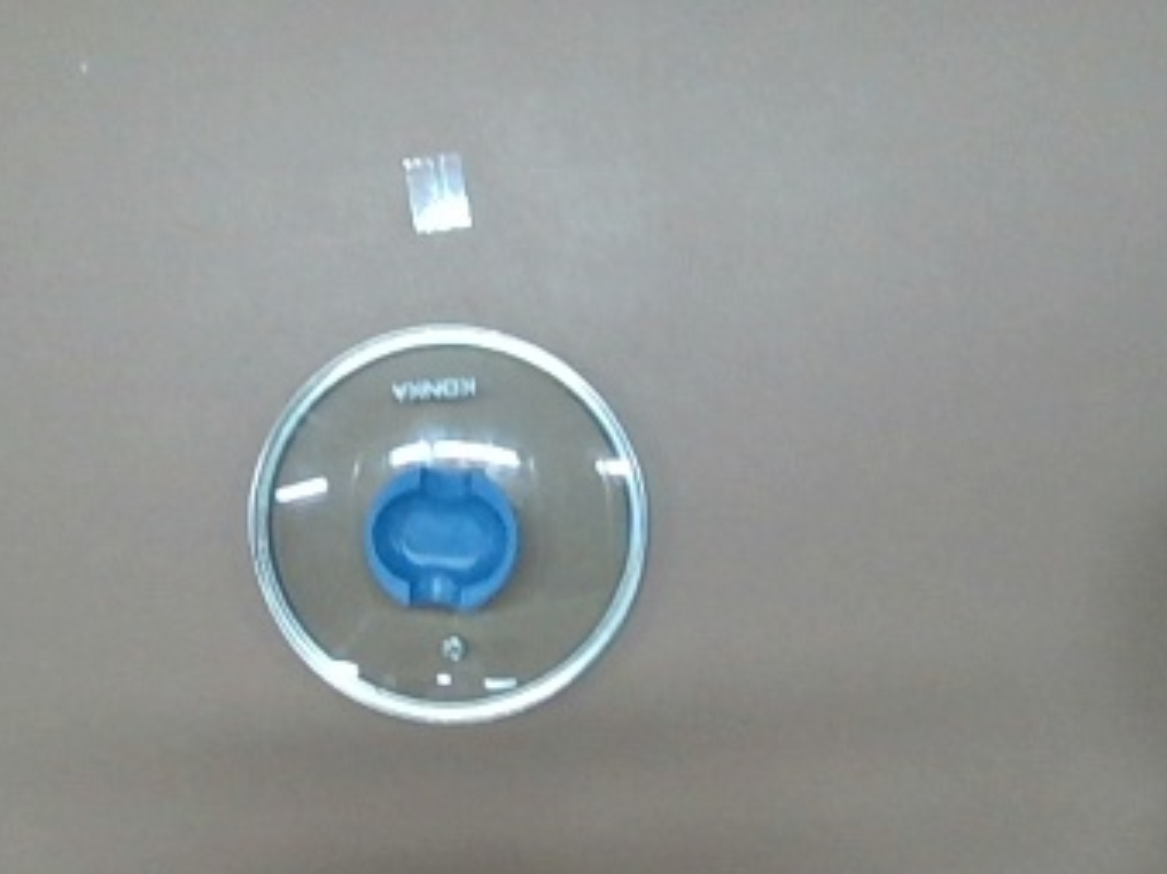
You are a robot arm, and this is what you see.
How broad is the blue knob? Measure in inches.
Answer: 2.5 inches wide.
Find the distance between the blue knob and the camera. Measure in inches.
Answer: It's 21.4 inches away.
